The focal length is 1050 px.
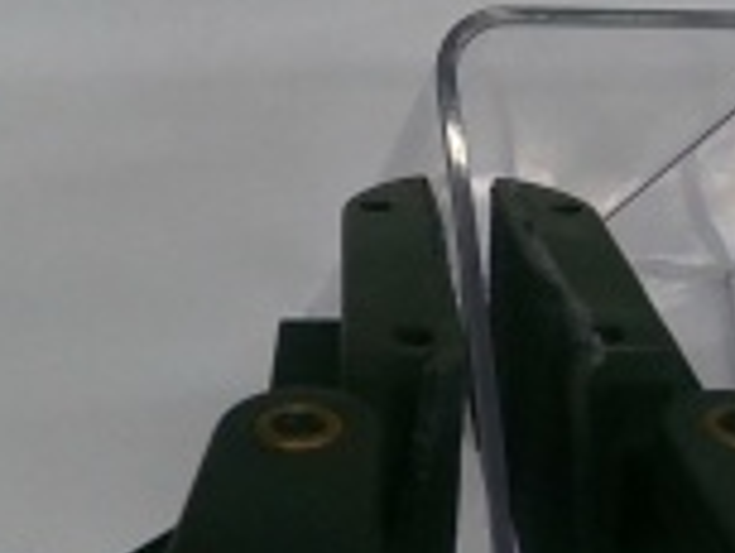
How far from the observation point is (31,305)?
7.37 inches

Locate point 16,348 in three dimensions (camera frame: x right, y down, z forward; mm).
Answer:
(-62, 13, 185)

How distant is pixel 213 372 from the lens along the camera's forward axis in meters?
0.190

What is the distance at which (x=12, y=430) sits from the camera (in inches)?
7.13

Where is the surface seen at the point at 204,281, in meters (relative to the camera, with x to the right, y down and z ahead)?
(-0.030, 0.001, 0.194)

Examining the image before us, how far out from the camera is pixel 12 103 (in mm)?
197

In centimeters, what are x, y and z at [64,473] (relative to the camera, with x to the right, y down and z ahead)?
(-5.2, 3.4, 18.1)

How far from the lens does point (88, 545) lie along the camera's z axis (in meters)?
0.178

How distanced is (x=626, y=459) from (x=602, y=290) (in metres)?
0.017

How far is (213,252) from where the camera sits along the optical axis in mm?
196

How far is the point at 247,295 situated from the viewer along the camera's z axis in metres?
0.195

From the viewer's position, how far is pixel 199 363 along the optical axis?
0.190 metres

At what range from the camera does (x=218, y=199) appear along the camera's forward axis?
199 millimetres
